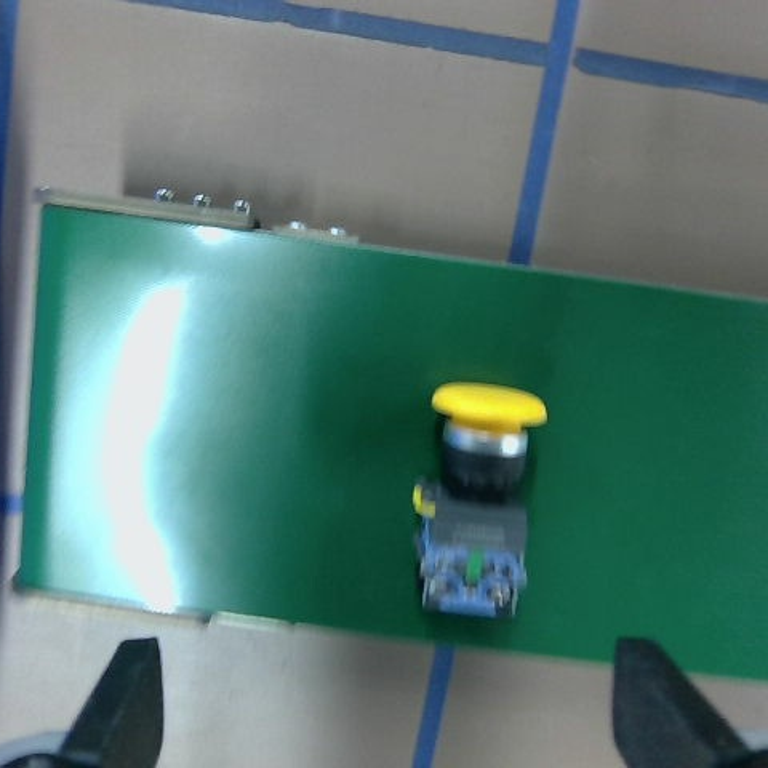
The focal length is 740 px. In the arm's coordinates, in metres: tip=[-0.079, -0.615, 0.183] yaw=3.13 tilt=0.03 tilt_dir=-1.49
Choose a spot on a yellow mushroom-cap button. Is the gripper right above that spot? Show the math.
Yellow mushroom-cap button: at (477, 407)
Going straight down, the gripper lands at: (372, 508)
Offset right in the picture ~ 0.038 m
Offset up in the picture ~ 0.039 m
Picture right, in the arm's axes = (cos(yaw), sin(yaw)) = (cos(3.13), sin(3.13)) = (-1.000, 0.012)
Picture up, in the arm's axes = (-sin(yaw), cos(yaw)) = (-0.012, -1.000)
Move = offset right * picture right + offset up * picture up = 0.038 * (-1.000, 0.012) + 0.039 * (-0.012, -1.000) = (-0.038, -0.039) m
Goal = tip + move = (-0.079, -0.615) + (-0.038, -0.039) = (-0.117, -0.654) m
Length of the move = sqrt((-0.038)**2 + (-0.039)**2) = 0.054 m
Lined up (within 0.02 m)? 0.054 >= 0.02, so no
